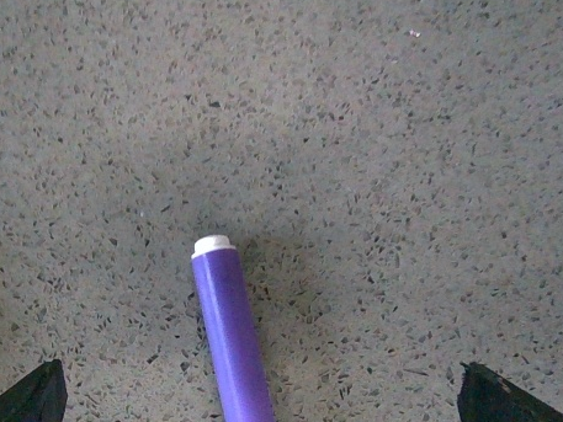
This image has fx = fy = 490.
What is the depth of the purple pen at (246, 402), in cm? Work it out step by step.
Real span ≈ 1.4 cm
Opposite edges: (223, 408), (269, 398)
Apparent span = √((269 − 223)² + (408 − 398)²) = 47 px
Distance from the camera = focal length × real span ÷ apparent span = 490 × 1.4 ÷ 47 = 14.6 cm
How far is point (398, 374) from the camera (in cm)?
16.2
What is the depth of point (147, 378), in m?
0.160
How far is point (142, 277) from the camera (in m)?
0.165
